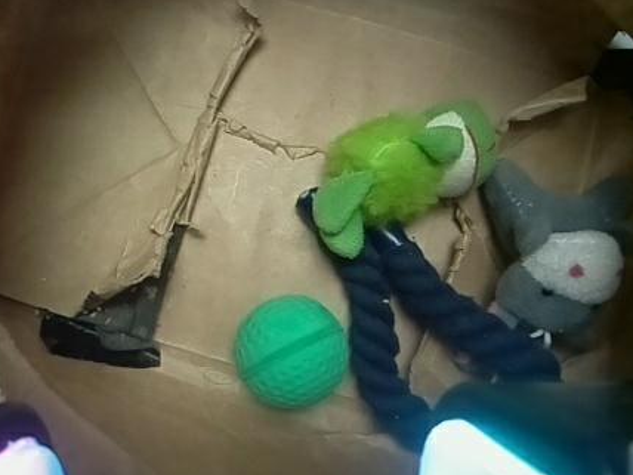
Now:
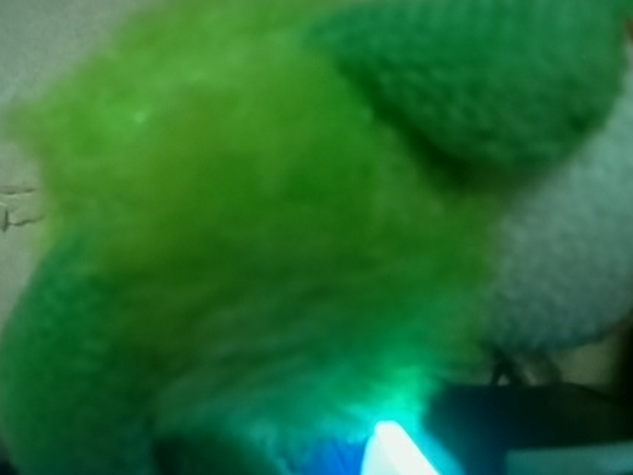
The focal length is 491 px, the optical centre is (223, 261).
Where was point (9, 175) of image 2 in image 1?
[294, 142]
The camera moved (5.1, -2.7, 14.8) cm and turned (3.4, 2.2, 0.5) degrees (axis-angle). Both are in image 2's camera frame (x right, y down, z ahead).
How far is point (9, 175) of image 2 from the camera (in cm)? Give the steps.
Same point in image 1: (294, 142)
Lens distortion: small
Without the rotation = (294, 142) rotated by (-3.4, -2.2, -0.5) degrees = (273, 172)
Shift in x = 273 − 9 = 264 px
Pixels from centre = 273 − 223 = 50 px
Depth = (focal length × move right − pixels from centre × move ahead) / shift = (491 × 5.1 − 50 × 14.8) / 264 = (2504.1 − 740) / 264 = 1764.1 / 264 = 6.7 cm
